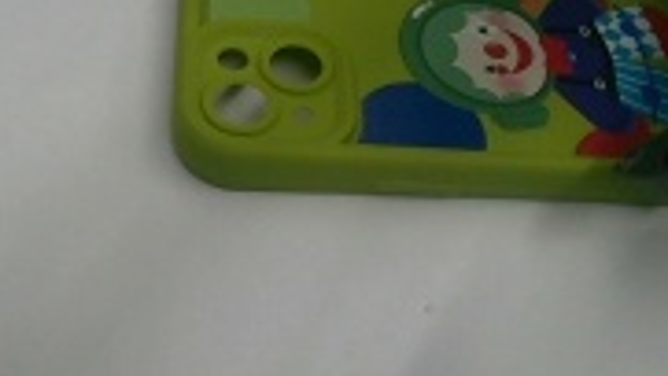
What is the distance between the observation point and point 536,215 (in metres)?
0.192

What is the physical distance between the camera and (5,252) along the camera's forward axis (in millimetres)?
164

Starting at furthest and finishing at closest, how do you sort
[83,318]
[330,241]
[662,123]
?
[662,123]
[330,241]
[83,318]

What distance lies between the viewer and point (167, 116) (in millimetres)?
192

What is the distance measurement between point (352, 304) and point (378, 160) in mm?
33

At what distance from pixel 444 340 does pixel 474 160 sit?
42mm

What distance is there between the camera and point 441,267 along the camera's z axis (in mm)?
180

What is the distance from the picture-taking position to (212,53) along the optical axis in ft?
0.619

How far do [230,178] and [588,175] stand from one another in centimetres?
8.2

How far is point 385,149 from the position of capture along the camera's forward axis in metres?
0.181

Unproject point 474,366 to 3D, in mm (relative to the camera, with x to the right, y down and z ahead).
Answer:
(29, 38, 167)

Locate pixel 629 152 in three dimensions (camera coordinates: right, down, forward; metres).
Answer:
(0.069, -0.008, 0.193)

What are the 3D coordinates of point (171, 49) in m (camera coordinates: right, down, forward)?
(-0.041, -0.034, 0.204)

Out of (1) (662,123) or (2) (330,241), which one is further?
(1) (662,123)

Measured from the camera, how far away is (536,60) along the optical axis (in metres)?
0.207

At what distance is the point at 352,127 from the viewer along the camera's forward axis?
0.598ft

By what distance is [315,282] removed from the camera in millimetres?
173

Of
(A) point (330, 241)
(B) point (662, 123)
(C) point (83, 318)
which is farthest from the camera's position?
(B) point (662, 123)

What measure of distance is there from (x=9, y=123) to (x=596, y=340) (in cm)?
14.1

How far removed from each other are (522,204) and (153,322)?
9.1 centimetres

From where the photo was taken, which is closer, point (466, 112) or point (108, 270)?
point (108, 270)

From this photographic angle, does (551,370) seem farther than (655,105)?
No

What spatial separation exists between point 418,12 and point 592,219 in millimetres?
67
